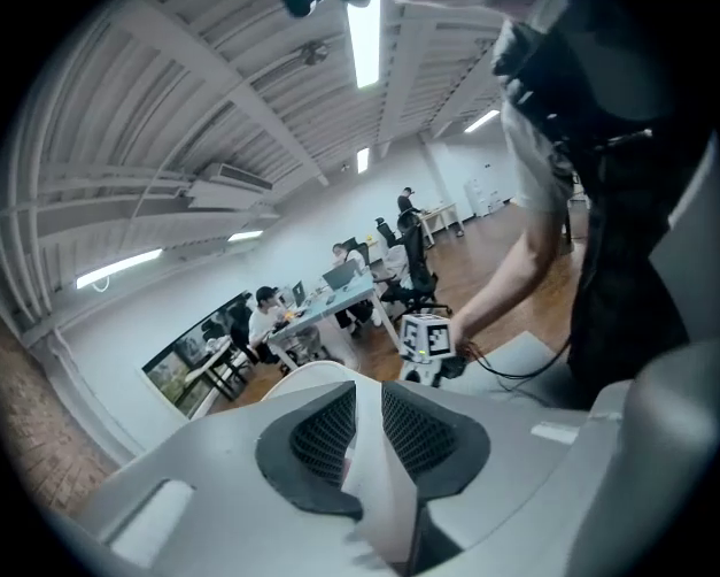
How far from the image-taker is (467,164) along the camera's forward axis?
3.859 meters

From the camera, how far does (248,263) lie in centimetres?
487.9

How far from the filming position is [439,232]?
4.599 meters

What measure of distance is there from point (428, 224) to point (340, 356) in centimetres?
427.3

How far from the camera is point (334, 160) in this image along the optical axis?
362.3 centimetres

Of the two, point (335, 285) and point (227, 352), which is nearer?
point (335, 285)

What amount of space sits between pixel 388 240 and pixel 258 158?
346.6 centimetres

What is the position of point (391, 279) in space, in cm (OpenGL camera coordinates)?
(29.4, 8.2, -162.5)

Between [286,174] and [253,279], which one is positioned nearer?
[286,174]

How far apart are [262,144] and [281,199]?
2451 mm

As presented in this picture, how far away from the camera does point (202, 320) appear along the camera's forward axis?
3.040m

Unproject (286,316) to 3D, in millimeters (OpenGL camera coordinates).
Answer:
(-692, -264, -1552)

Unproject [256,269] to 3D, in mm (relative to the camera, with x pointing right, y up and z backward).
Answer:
(-3207, 594, -4929)

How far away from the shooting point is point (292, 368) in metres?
1.700

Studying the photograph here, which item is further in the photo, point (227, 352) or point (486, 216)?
point (486, 216)

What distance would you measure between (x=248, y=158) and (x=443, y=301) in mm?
3438

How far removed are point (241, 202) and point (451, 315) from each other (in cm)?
362.1

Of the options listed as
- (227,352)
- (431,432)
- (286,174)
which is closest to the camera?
(431,432)

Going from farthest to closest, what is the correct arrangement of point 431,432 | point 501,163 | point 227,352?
1. point 501,163
2. point 227,352
3. point 431,432

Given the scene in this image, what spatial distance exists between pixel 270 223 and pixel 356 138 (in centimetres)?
322.9

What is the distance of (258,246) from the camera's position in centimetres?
474.2

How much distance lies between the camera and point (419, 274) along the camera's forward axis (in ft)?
5.264

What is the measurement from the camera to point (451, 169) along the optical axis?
3.945 meters
